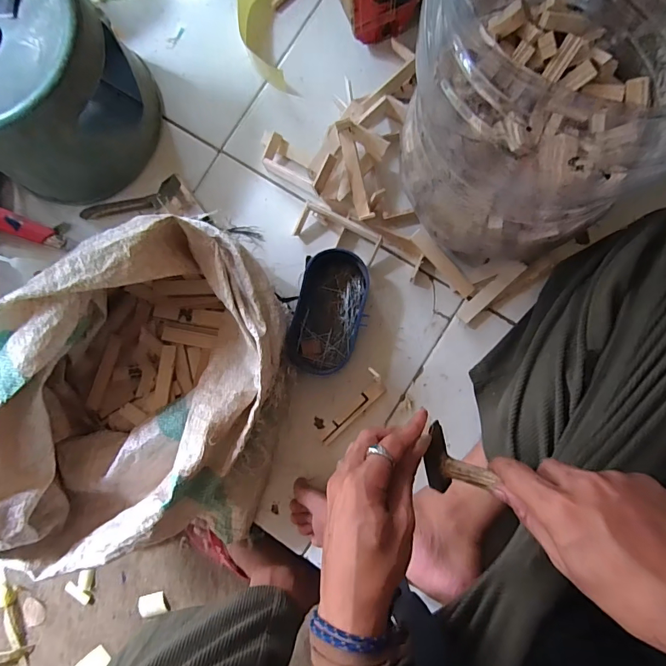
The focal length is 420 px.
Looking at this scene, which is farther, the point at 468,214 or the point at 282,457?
the point at 282,457

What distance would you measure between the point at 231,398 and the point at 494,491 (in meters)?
0.266

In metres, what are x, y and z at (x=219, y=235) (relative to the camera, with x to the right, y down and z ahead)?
(-0.127, -0.109, 0.470)

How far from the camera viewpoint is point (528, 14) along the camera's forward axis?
1.357 ft

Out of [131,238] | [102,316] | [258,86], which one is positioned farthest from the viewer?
[258,86]

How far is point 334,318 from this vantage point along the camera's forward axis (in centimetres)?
55.6

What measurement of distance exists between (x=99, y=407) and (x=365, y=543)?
445mm

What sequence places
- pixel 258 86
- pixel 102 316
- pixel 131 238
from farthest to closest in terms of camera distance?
pixel 258 86 → pixel 102 316 → pixel 131 238

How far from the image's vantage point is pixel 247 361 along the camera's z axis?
1.546 feet

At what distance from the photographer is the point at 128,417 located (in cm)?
54.7

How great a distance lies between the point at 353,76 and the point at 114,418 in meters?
0.576

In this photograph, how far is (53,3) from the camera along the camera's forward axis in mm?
454

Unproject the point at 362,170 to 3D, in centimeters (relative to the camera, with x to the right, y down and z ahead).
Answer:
(3.9, -21.5, 55.4)

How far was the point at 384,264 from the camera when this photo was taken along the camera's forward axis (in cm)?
55.7

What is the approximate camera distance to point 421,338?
550 millimetres

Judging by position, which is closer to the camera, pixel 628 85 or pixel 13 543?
pixel 628 85

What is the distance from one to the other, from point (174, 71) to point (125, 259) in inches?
14.89

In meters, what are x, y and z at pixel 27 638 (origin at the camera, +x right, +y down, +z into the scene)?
(-0.522, 0.522, 0.717)

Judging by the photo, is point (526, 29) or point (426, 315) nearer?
point (526, 29)

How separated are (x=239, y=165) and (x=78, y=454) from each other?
0.439m

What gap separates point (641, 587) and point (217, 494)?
44.0 cm

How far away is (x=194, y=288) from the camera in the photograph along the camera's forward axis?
56.2 centimetres

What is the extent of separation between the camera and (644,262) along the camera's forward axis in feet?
1.359
